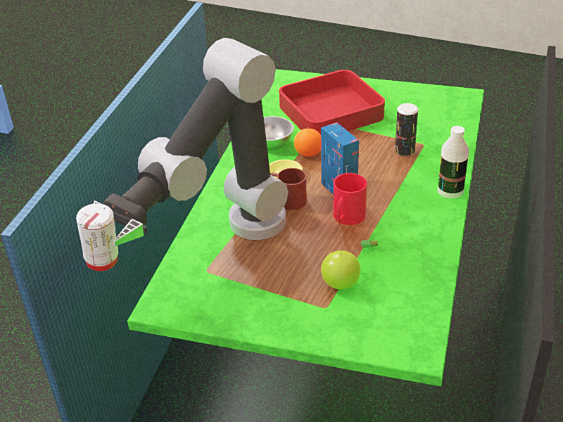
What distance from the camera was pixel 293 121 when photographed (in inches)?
88.25

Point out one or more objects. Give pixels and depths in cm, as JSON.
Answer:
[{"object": "mug", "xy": [350, 198], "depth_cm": 183.1}, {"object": "bin", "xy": [331, 101], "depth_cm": 232.4}]

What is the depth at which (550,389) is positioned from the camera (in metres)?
2.37

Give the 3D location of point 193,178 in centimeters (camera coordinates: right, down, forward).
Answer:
(-18.5, -6.8, 169.2)

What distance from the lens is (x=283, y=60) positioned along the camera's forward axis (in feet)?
13.34

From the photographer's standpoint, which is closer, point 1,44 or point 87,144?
point 87,144

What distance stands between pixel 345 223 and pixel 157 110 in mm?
671

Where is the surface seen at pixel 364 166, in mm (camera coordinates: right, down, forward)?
(215, -115, 2066)

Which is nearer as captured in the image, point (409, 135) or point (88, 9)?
point (409, 135)

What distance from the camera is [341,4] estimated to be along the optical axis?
430.9cm

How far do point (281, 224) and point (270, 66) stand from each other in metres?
0.41

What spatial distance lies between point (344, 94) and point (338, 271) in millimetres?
838

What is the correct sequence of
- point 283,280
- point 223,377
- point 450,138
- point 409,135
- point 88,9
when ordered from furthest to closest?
point 88,9 > point 223,377 > point 409,135 > point 450,138 > point 283,280

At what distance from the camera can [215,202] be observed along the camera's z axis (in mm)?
1967

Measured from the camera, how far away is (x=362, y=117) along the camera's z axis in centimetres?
219.5

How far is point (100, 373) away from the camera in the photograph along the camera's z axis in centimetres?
208.5

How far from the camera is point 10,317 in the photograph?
105.76 inches

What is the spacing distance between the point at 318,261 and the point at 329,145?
0.965ft
